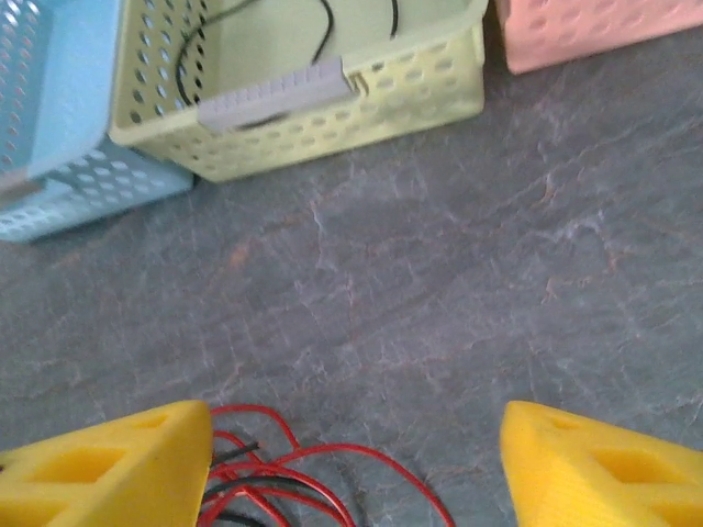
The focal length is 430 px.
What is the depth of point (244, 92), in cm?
20.6
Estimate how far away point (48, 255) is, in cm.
35.9
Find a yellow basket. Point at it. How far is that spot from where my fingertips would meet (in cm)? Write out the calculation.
Where the fingertips would meet: at (357, 421), depth ≈ 9.3 cm
Yellow basket: at (377, 87), depth ≈ 21.1 cm
Forward = object depth − fingertip depth = 21.1 − 9.3 = 11.8 cm
Right of the fingertips ≈ 1.0 cm
Down from the fingertips ≈ -12.0 cm
Straight-line distance = √(forward² + right² + down²) = √(11.8² + 1.0² + (-12.0)²) = 16.9 cm
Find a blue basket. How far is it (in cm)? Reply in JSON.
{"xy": [67, 178], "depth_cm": 27.0}
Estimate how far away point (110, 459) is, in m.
0.07
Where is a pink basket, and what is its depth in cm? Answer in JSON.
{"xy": [545, 32], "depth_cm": 21.4}
